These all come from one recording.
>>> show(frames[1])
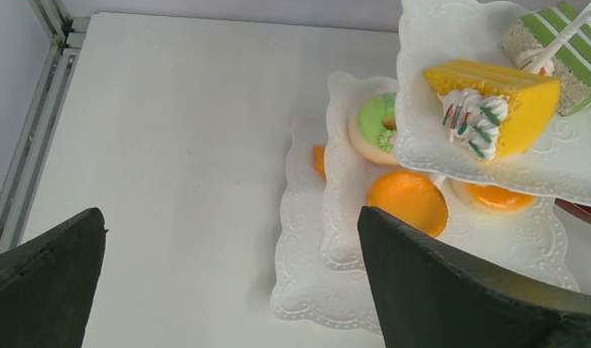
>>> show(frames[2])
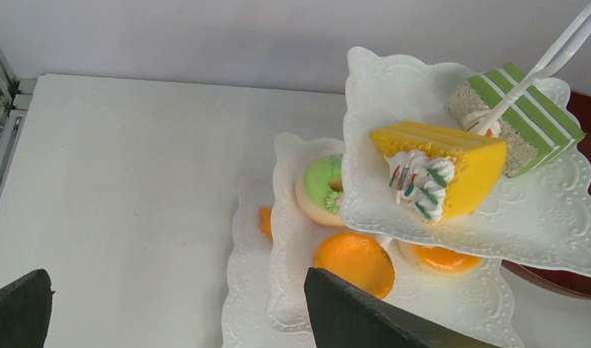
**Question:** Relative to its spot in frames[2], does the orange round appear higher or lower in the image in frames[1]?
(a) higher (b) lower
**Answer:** (a) higher

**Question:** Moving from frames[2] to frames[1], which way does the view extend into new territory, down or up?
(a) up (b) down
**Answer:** (b) down

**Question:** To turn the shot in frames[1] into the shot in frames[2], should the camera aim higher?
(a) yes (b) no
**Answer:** (a) yes

